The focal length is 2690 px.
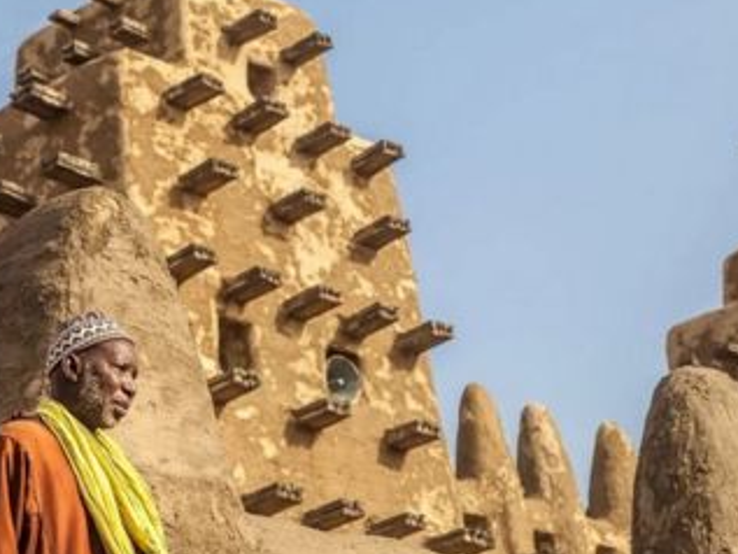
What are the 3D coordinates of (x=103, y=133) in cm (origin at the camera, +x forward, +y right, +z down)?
(2376, -234, -126)

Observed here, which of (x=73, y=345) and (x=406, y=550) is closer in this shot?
(x=73, y=345)

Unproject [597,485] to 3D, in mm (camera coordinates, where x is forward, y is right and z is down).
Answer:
(30710, 2612, 2386)

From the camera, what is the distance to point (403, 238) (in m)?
26.4

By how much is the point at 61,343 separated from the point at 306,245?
16.7m

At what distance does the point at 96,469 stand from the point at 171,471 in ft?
7.89

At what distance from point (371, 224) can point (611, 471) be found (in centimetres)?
641

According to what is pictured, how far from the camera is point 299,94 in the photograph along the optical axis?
86.0 feet

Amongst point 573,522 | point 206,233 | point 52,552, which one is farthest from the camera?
point 573,522

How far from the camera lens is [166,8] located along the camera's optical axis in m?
25.6

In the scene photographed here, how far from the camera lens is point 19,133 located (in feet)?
80.7

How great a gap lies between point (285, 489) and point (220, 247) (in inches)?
126

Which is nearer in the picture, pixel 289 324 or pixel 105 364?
pixel 105 364

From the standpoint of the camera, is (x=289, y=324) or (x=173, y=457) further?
(x=289, y=324)

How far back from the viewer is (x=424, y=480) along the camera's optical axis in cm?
2440

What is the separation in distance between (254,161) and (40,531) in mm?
17387

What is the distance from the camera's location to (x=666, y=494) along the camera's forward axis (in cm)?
1291

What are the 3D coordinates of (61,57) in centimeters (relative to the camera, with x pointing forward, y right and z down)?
(2568, -293, -210)

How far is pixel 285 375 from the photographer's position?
23.7m

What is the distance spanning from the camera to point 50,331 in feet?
34.4

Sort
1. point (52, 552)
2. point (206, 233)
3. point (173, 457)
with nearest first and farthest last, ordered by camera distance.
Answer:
point (52, 552) → point (173, 457) → point (206, 233)

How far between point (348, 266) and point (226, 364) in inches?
90.0

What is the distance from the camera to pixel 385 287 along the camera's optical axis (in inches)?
1011
